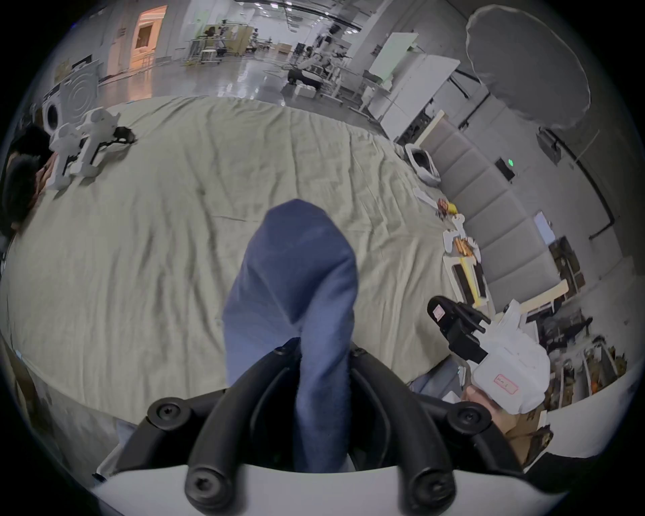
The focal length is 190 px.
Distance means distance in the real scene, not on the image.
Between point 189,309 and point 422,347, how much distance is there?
0.451 meters

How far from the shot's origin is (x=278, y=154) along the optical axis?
46.8 centimetres

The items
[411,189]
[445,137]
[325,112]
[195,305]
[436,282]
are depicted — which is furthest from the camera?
[325,112]

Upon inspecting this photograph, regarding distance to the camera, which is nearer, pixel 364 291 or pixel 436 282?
pixel 364 291

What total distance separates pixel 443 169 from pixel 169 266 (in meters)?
1.230

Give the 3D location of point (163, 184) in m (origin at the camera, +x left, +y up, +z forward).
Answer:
(0.329, 0.154, 0.285)

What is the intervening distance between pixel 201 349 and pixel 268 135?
1.931ft

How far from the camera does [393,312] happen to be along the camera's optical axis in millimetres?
369

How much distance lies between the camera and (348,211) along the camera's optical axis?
46.3cm

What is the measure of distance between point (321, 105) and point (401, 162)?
2.574m

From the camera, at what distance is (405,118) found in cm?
215.2

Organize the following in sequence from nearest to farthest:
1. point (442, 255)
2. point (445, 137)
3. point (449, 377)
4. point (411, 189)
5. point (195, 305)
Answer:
point (195, 305) → point (449, 377) → point (442, 255) → point (411, 189) → point (445, 137)

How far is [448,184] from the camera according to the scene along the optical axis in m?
0.846

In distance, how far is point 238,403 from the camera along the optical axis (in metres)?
0.050

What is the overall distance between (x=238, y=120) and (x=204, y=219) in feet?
1.477

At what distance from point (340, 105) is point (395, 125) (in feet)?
4.016

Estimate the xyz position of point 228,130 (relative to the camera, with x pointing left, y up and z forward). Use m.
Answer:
(0.284, 0.388, 0.446)

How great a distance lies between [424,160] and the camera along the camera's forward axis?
0.874 meters

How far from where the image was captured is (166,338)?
18.8cm

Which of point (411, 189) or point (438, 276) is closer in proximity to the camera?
point (438, 276)

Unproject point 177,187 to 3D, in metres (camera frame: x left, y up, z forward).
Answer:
(0.294, 0.146, 0.298)

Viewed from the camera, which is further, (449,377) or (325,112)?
(325,112)

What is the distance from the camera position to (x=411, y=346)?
1.151 feet
